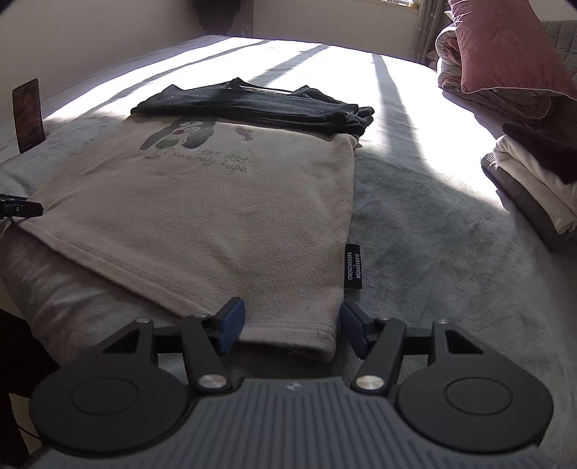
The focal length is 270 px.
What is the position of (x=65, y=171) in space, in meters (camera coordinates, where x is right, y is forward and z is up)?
(-0.313, 0.265, 0.094)

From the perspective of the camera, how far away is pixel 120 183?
0.244 meters

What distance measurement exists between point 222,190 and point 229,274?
9.7 cm

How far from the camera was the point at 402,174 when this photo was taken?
27.9 cm

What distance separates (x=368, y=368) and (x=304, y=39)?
110.74 inches

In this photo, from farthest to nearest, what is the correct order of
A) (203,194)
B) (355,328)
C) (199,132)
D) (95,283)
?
(199,132)
(203,194)
(95,283)
(355,328)

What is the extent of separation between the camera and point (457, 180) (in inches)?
11.40

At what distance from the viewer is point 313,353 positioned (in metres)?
0.139

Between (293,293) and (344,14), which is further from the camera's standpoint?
(344,14)

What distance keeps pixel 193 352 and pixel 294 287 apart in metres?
0.105

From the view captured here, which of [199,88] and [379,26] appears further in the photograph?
[379,26]

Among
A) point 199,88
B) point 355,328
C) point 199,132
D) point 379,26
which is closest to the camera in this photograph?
point 355,328

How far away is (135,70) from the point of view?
2.484ft

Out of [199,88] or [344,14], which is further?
[344,14]

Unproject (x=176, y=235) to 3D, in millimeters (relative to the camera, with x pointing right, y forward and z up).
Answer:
(-90, 197, 4)

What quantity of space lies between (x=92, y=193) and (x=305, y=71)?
624 millimetres

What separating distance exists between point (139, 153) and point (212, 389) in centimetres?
32.8

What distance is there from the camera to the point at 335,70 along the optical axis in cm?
68.1

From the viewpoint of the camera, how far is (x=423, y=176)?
0.279 meters

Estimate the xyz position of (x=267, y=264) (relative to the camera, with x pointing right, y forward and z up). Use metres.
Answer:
(-0.016, 0.183, -0.017)

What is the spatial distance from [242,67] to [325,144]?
54.7cm

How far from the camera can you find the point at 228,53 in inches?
34.87

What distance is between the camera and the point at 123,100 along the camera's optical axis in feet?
1.524
